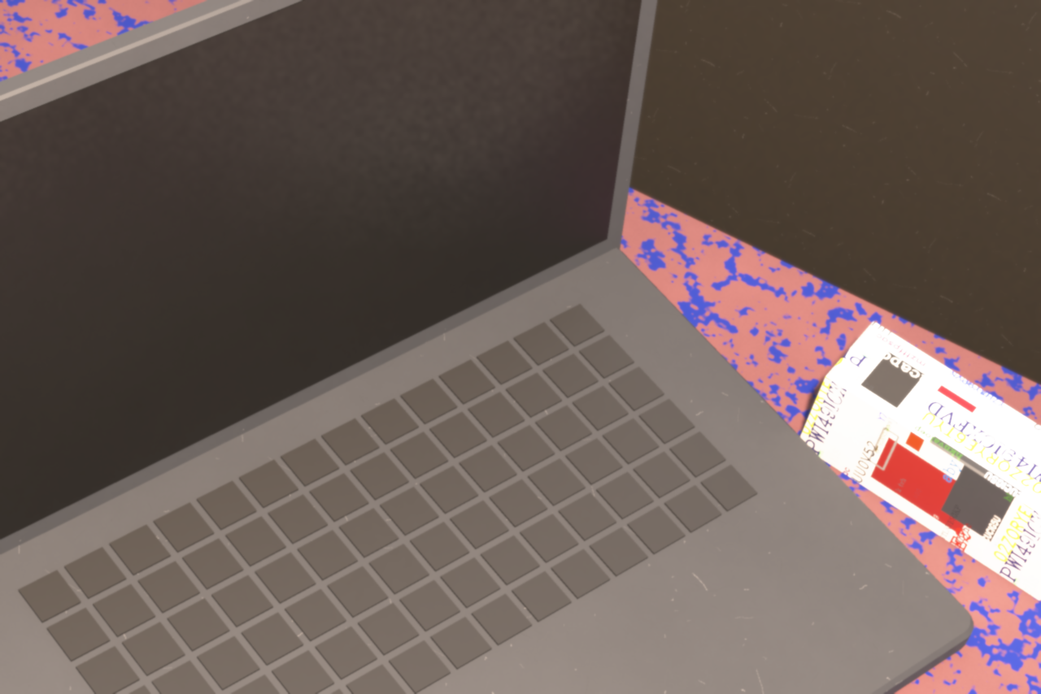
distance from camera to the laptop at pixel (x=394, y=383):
99 cm
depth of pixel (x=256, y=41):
83 cm
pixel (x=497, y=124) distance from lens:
95 cm
